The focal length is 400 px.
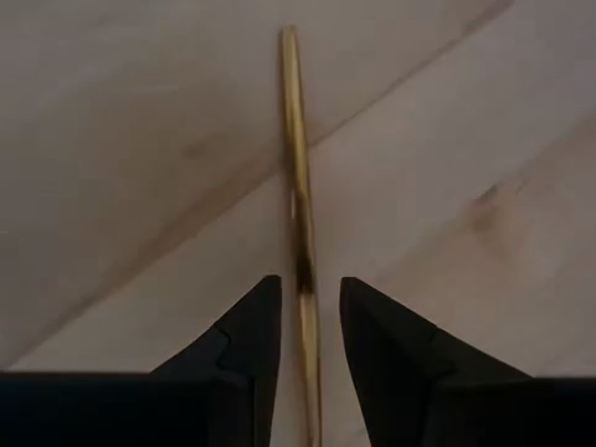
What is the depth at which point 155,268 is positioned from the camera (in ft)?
0.369

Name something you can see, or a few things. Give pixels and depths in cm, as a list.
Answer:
- gold fork (296, 186): 11.8 cm

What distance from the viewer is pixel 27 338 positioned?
106 mm

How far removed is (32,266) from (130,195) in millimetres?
32

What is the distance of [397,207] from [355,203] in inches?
0.61

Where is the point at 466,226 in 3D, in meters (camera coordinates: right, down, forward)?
(0.059, 0.001, 0.143)

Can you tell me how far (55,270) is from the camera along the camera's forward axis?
10.4 centimetres

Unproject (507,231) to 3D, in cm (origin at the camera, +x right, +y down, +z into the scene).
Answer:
(7.6, 0.3, 15.0)

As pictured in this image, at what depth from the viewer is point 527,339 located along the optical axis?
0.549 ft

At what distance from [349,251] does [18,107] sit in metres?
0.099

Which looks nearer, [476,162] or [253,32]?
[253,32]

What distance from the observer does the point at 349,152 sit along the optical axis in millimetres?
122

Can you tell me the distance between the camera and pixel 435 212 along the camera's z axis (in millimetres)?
138

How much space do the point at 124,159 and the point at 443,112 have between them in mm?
97

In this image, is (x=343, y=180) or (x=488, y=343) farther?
(x=488, y=343)

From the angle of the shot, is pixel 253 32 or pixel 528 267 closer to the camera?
pixel 253 32

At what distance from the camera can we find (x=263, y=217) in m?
0.119

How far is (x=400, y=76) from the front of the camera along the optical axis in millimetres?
122
